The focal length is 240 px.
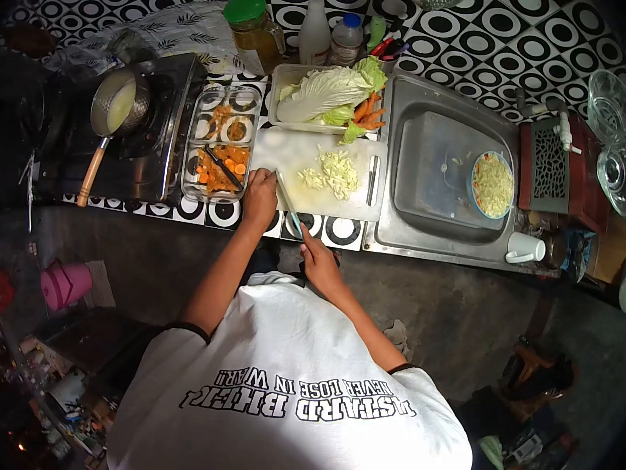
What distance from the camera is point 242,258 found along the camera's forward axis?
451mm

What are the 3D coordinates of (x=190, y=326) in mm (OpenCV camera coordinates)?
(-192, 145, 325)

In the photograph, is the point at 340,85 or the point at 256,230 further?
the point at 256,230

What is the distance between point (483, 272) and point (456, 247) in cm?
128.0

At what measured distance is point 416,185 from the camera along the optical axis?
558mm

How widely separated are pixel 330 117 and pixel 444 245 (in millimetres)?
447

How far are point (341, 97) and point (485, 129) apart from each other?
520mm

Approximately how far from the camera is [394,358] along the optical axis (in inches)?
16.14

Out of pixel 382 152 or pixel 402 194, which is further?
pixel 402 194

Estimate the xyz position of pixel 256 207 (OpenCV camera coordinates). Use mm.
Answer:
(-115, -56, 478)

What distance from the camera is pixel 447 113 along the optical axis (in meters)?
0.554

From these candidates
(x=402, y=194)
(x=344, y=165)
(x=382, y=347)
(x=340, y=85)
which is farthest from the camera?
(x=402, y=194)

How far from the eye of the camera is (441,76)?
49.2cm

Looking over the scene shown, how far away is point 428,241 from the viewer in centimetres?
60.1

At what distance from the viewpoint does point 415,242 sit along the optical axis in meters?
0.601

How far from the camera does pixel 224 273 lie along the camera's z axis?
1.384ft

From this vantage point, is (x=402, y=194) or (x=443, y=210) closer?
(x=443, y=210)

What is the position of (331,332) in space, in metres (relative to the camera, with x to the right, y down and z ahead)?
(0.029, 0.149, 0.349)

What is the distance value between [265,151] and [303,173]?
4.42 inches

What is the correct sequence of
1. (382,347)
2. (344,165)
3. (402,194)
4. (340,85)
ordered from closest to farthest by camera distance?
(340,85) < (382,347) < (344,165) < (402,194)

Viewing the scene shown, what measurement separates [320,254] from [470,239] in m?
0.532

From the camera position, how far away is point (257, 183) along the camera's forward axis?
0.484 m

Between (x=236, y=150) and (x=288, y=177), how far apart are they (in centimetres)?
15.0
